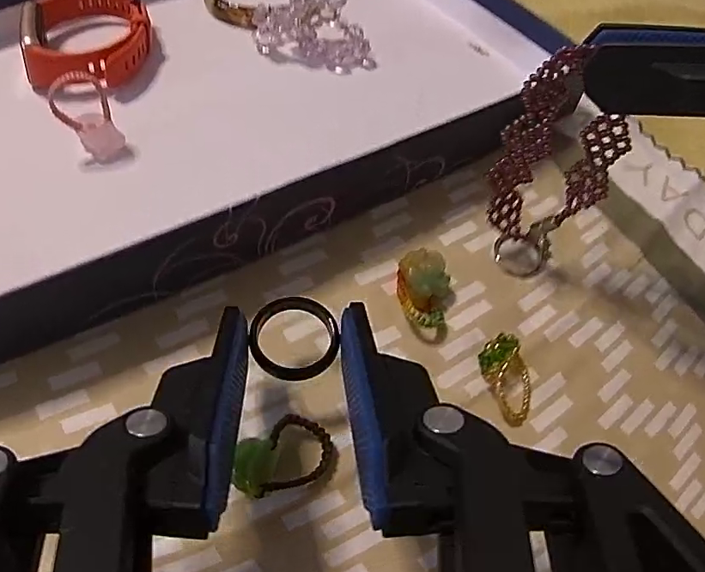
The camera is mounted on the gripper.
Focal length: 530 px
Need the farther of the point at (33, 135) and the point at (60, 298) from the camera.
=> the point at (33, 135)
I need to know which of the point at (168, 18) and the point at (352, 373) is farther from the camera.
=> the point at (168, 18)
farther from camera: the point at (414, 358) or the point at (668, 34)?
=> the point at (414, 358)
Range to the point at (365, 105)?
=> 21.4 centimetres
